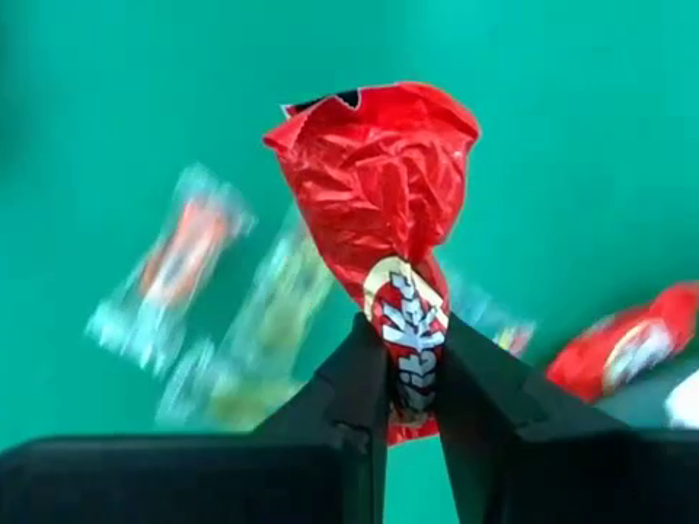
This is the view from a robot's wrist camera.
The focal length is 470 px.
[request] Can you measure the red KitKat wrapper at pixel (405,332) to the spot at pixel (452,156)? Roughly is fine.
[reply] 3 cm
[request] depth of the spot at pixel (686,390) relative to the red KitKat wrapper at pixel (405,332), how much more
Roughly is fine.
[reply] 9 cm
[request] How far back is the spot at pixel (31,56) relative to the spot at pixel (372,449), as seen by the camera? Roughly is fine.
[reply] 13 cm
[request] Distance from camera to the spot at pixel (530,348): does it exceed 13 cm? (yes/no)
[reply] yes
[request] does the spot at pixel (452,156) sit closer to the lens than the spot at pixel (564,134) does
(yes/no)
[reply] yes
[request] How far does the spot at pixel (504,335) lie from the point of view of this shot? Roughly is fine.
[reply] 21 cm
